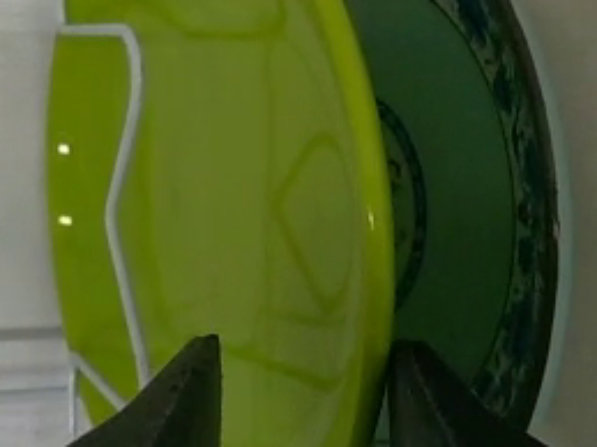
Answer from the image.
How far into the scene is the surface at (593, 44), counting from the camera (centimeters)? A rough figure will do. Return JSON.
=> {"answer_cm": 17}
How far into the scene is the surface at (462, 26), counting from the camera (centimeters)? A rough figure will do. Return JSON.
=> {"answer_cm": 17}
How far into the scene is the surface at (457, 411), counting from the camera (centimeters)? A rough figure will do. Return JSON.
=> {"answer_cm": 11}
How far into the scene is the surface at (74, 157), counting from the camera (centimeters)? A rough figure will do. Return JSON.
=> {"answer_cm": 24}
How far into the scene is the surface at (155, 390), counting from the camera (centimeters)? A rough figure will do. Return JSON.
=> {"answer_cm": 12}
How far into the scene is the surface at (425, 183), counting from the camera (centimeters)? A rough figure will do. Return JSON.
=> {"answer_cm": 18}
